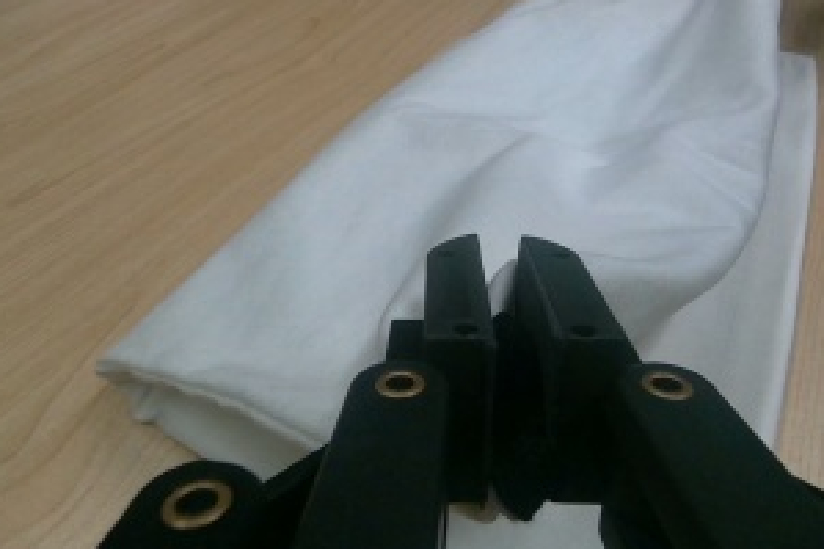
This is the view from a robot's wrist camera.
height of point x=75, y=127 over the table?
approx. 0.0 centimetres
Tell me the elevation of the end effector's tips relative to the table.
approx. 8.4 centimetres
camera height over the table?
approx. 16.8 centimetres
